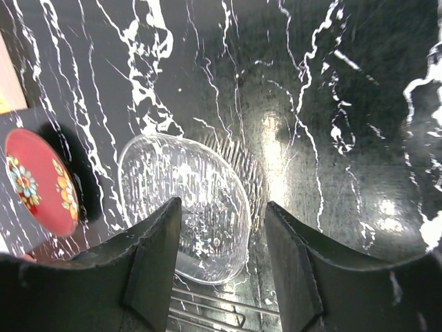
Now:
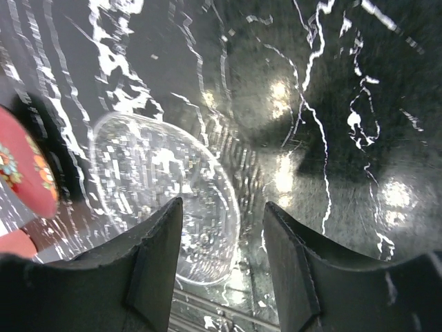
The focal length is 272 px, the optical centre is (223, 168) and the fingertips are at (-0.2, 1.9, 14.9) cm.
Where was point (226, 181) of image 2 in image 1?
[237, 188]
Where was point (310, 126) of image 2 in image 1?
[303, 139]
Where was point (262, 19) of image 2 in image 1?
[265, 62]
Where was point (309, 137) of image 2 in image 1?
[303, 148]
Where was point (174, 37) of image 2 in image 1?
[197, 75]
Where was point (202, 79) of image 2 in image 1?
[217, 106]
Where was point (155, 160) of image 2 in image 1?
[174, 174]
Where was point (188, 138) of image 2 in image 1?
[205, 151]
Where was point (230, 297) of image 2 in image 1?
[239, 295]
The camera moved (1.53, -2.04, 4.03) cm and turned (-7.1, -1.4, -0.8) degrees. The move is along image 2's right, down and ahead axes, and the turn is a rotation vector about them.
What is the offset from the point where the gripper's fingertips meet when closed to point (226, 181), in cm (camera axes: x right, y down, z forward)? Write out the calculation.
Same point in image 1: (237, 188)
Lens distortion: small
With the camera's turn undone = (237, 188) rotated by (7.1, 1.4, 0.8) degrees = (244, 154)
Shift in y = 154 - 181 = -27 px
Pixels from centre = 154 - 168 = -14 px
Depth = (focal length · move down - pixels from centre · move ahead) / shift = (272 · (-2.04) - (-14) · 4.03) / (-27) = (-554.88 - (-56.42)) / (-27) = -498.46 / (-27) = 18.5 cm
Right of the camera = (x - centre x) · depth / focal length = (226 - 223) · 18.5 / 272 = 0.2 cm
Down from the camera = (y - centre y) · depth / focal length = (181 - 168) · 18.5 / 272 = 0.9 cm
Offset = (right, down, depth) - fingertips = (0.2, 0.9, 18.5) - (-0.2, 1.9, 14.9) = (0.4, -1.0, 3.6) cm
Would the fingertips close on that exact spot? no
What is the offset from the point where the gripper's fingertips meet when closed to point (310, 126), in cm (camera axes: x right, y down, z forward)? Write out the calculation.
Same point in image 1: (303, 139)
Lens distortion: small
With the camera's turn undone = (303, 139) rotated by (7.1, 1.4, 0.8) degrees = (313, 105)
Shift in y = 105 - 126 = -21 px
Pixels from centre = 105 - 168 = -63 px
Depth = (focal length · move down - pixels from centre · move ahead) / shift = (272 · (-2.04) - (-63) · 4.03) / (-21) = (-554.88 - (-253.89)) / (-21) = -300.99 / (-21) = 14.3 cm
Right of the camera = (x - centre x) · depth / focal length = (310 - 223) · 14.3 / 272 = 4.6 cm
Down from the camera = (y - centre y) · depth / focal length = (126 - 168) · 14.3 / 272 = -2.2 cm
Offset = (right, down, depth) - fingertips = (4.6, -2.2, 14.3) - (-0.2, 1.9, 14.9) = (4.8, -4.1, -0.6) cm
Would the fingertips close on that exact spot? no
